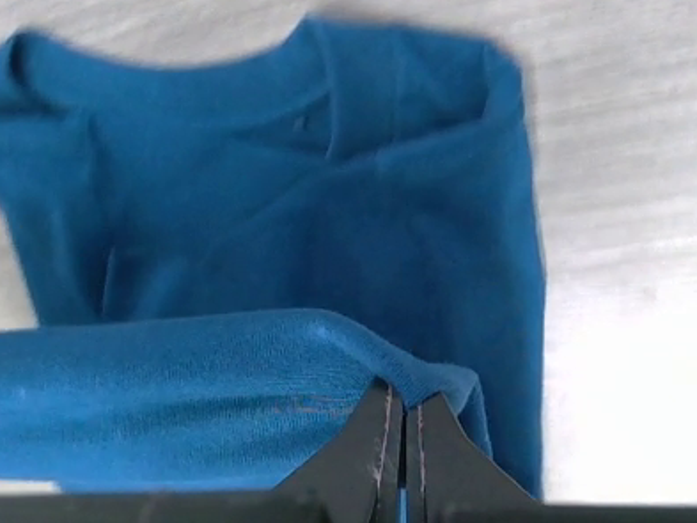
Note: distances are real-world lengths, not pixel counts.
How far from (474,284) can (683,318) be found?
75mm

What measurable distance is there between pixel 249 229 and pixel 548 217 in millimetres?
116

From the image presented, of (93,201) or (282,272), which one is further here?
(93,201)

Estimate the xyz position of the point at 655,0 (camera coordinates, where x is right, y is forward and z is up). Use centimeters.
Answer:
(9.5, 21.1, 8.1)

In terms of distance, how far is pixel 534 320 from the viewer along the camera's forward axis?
246 millimetres

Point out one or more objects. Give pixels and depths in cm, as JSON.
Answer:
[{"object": "blue t-shirt", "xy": [258, 226], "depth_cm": 27.7}]

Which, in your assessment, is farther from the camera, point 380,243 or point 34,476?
point 380,243

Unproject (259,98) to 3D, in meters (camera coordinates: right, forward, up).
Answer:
(-0.032, 0.266, 0.060)

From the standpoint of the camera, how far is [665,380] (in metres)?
0.24

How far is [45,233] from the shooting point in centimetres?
31.5

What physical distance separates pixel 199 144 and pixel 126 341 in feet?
0.41

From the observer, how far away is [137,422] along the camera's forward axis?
0.17 meters

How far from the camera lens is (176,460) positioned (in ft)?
0.56

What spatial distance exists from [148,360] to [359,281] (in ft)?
0.36

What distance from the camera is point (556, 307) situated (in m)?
0.25

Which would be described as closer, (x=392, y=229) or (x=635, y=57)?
(x=635, y=57)

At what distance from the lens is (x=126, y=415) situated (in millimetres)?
171

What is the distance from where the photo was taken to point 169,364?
16.4 cm
